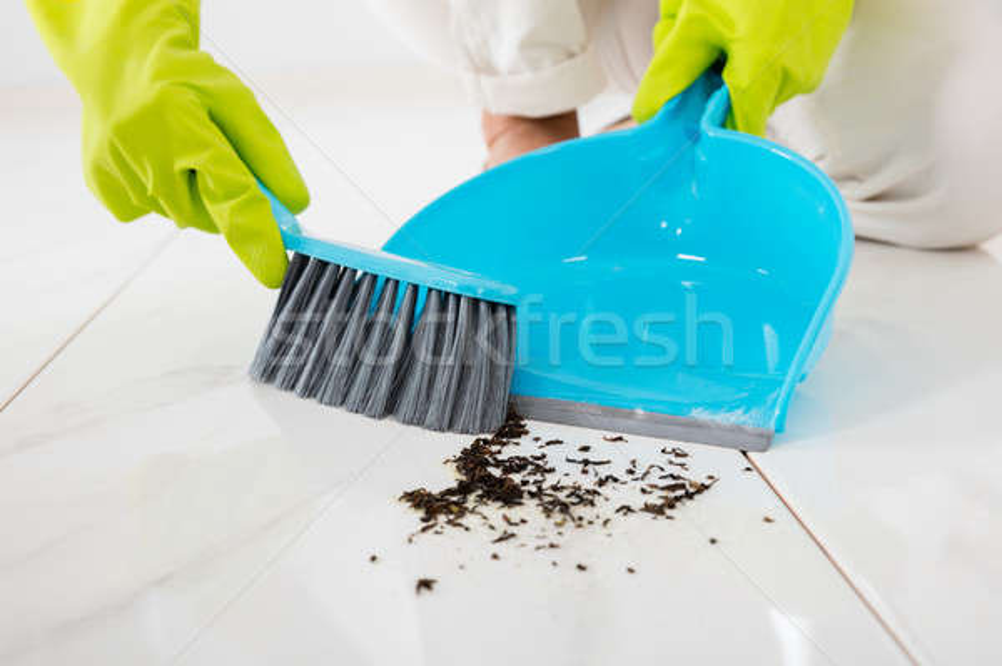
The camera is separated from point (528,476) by 652 mm.
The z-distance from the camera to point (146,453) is 684 mm.
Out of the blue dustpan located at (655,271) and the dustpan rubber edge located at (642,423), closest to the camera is the dustpan rubber edge.
